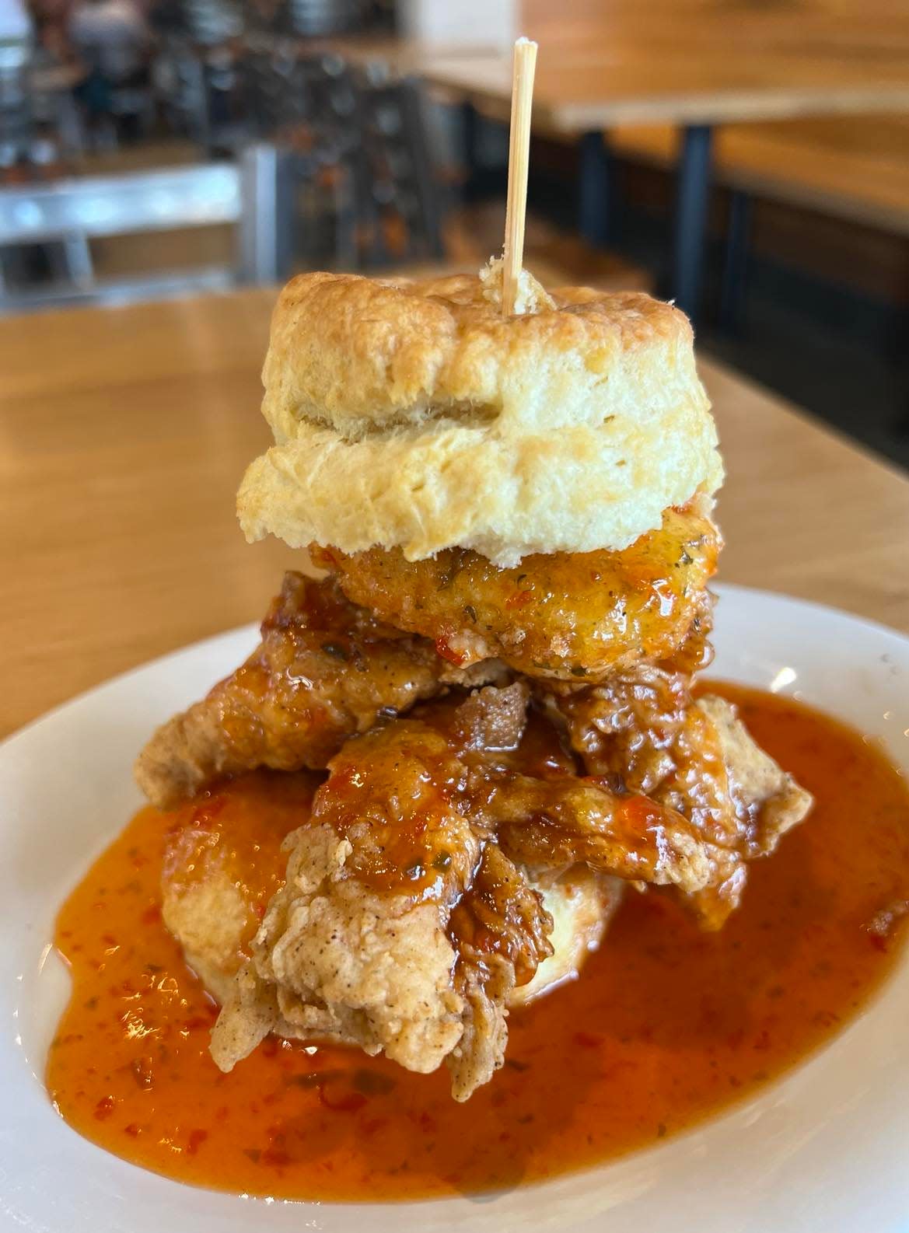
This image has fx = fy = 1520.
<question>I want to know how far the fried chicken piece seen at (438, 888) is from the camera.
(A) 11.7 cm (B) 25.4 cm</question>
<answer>B</answer>
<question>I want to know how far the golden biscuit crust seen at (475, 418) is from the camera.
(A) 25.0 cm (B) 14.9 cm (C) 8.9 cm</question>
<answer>A</answer>
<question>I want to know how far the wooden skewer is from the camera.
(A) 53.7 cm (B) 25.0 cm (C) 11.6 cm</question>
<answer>B</answer>
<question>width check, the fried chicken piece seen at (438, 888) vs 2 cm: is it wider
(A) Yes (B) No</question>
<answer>A</answer>
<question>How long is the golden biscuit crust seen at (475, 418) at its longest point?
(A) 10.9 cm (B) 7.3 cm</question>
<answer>B</answer>
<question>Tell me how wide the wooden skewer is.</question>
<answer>0.3 cm</answer>
